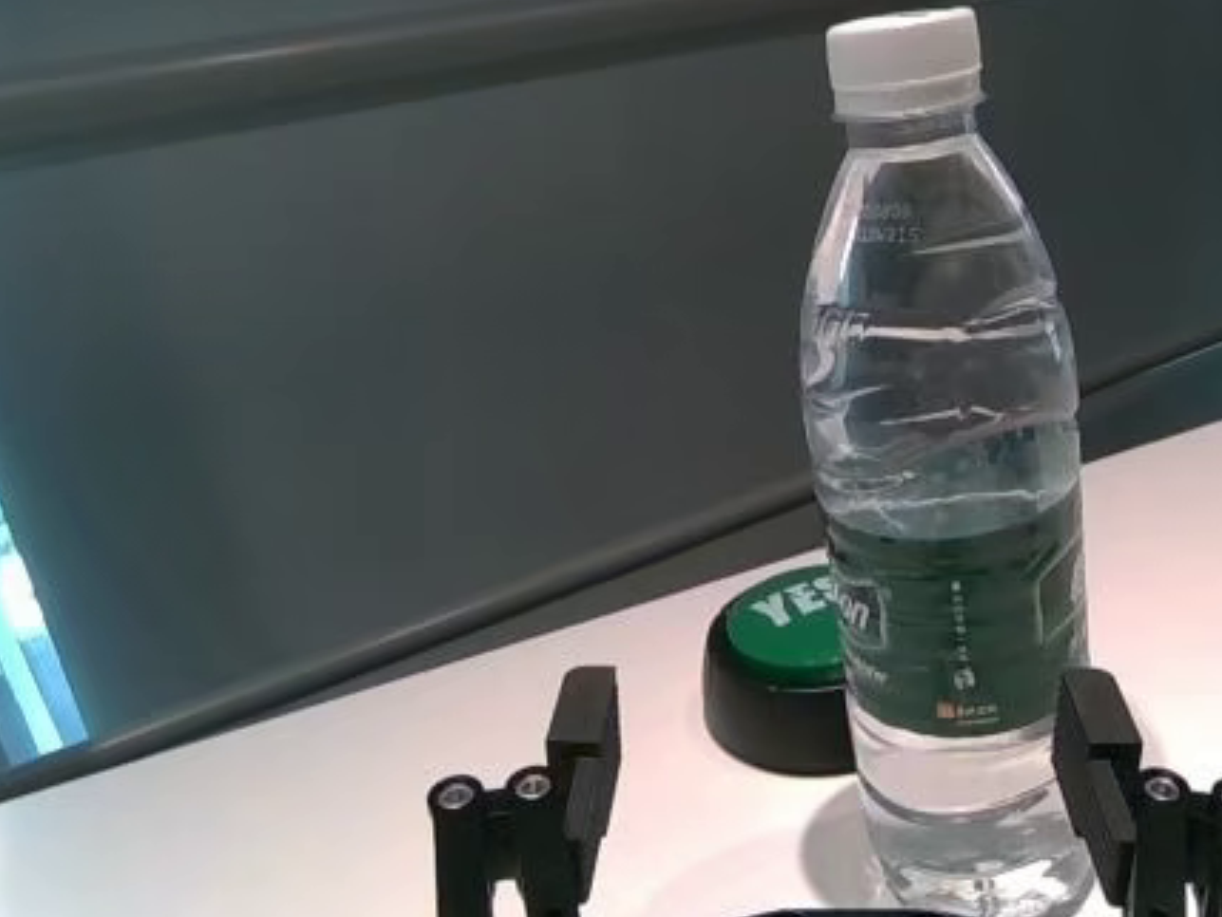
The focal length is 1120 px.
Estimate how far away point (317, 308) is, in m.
0.807
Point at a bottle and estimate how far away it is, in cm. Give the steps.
Position in the image: (938, 348)
Edges: (816, 475), (1078, 465)
Size in the image = √((1078 - 816)² + (475 - 465)²) = 262 px
True size ≈ 5.8 cm
Depth = focal length · true size / size in the image = 1120 · 5.8 / 262 = 24.8 cm
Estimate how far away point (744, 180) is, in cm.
93.6
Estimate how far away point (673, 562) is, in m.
0.781
